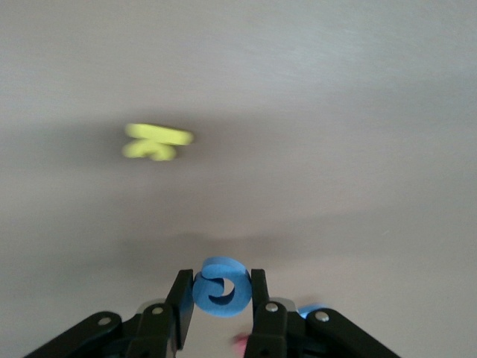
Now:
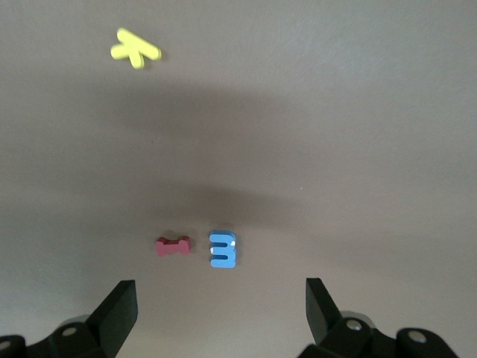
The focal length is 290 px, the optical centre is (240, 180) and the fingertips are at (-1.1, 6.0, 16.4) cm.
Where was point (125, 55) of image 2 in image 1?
[142, 152]
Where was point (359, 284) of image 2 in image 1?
out of view
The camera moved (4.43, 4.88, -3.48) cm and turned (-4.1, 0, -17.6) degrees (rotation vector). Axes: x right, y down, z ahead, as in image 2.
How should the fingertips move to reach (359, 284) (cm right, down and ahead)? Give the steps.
Match in image 1: out of view, so can't triangulate
Depth ~ 28.2 cm
Right of the camera ~ 11.8 cm
Down from the camera ~ 10.3 cm
Offset = (right, down, depth) - fingertips = (11.8, 10.3, 28.2) - (-1.1, 6.0, 16.4) = (12.9, 4.3, 11.8) cm
Would the fingertips close on that exact spot? no
